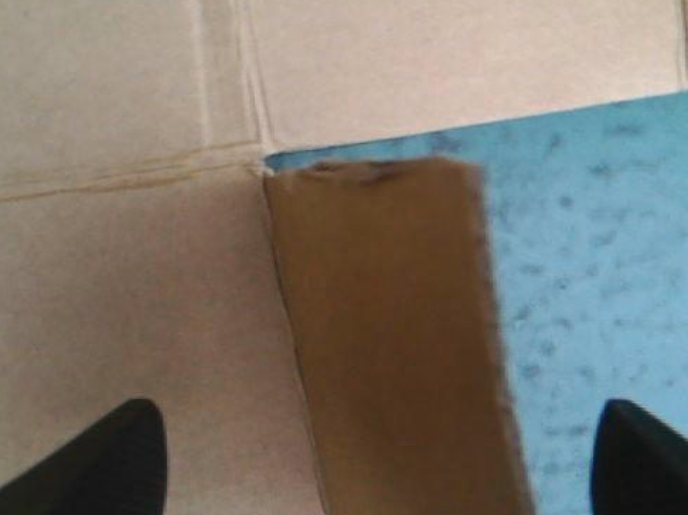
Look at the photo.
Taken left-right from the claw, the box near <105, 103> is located 0.05 m left.
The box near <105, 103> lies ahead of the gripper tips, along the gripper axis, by 0.04 m.
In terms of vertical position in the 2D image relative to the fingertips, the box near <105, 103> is further up.
